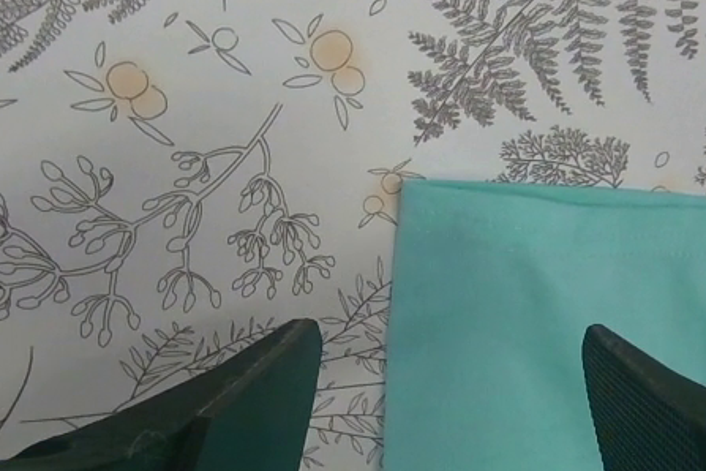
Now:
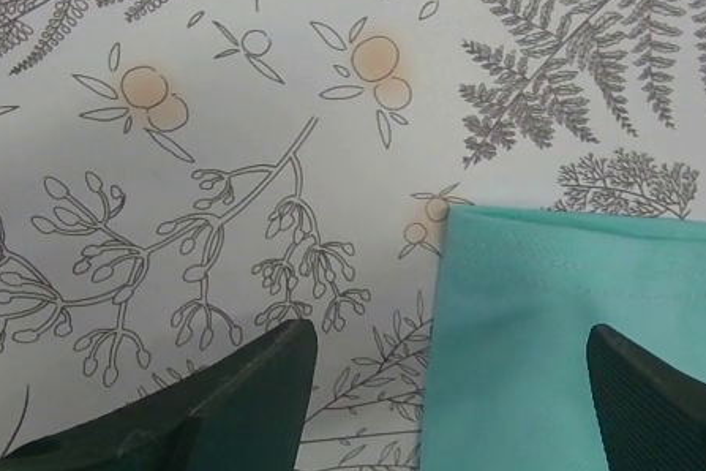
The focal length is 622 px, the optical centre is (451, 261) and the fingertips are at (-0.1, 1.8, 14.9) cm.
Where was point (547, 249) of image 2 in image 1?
[493, 217]
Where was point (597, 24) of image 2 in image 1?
[530, 15]
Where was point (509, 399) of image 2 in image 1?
[464, 353]
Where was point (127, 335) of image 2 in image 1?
[118, 301]
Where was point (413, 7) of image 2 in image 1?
[363, 4]
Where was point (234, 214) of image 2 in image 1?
[210, 190]
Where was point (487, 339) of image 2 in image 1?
[441, 298]
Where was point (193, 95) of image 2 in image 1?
[170, 86]
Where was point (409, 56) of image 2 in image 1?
[362, 47]
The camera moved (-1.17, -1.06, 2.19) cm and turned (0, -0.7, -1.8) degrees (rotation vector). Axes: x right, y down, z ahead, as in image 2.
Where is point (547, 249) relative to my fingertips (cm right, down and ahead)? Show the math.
In image 1: (493, 217)
Lens distortion: small
Corrected for the turn = (493, 217) rotated by (0, 0.7, 1.8) degrees = (502, 218)
Disparity in x = 502 - 547 = -45 px
Pixels from centre = 502 - 451 = 51 px
Depth = (focal length * move right - pixels from centre * move ahead) / disparity = (622 * (-1.17) - 51 * 2.19) / (-45) = (-727.74 - 111.69) / (-45) = -839.43 / (-45) = 18.7 cm
Right of the camera = (x - centre x) * depth / focal length = (547 - 451) * 18.7 / 622 = 2.9 cm
Down from the camera = (y - centre y) * depth / focal length = (249 - 261) * 18.7 / 622 = -0.4 cm
Offset = (right, down, depth) - fingertips = (2.9, -0.4, 18.7) - (-0.1, 1.8, 14.9) = (3.0, -2.2, 3.8) cm
Would closing now pinch that exact spot? no
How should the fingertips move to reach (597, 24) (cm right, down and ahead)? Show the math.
In image 1: (530, 15)
Lens distortion: small
Corrected for the turn = (530, 15) rotated by (0, 0.7, 1.8) degrees = (545, 17)
Disparity in x = 545 - 597 = -52 px
Pixels from centre = 545 - 451 = 94 px
Depth = (focal length * move right - pixels from centre * move ahead) / disparity = (622 * (-1.17) - 94 * 2.19) / (-52) = (-727.74 - 205.86) / (-52) = -933.6 / (-52) = 18.0 cm
Right of the camera = (x - centre x) * depth / focal length = (597 - 451) * 18.0 / 622 = 4.2 cm
Down from the camera = (y - centre y) * depth / focal length = (24 - 261) * 18.0 / 622 = -6.9 cm
Offset = (right, down, depth) - fingertips = (4.2, -6.9, 18.0) - (-0.1, 1.8, 14.9) = (4.3, -8.7, 3.1) cm
Would closing now pinch that exact spot? no
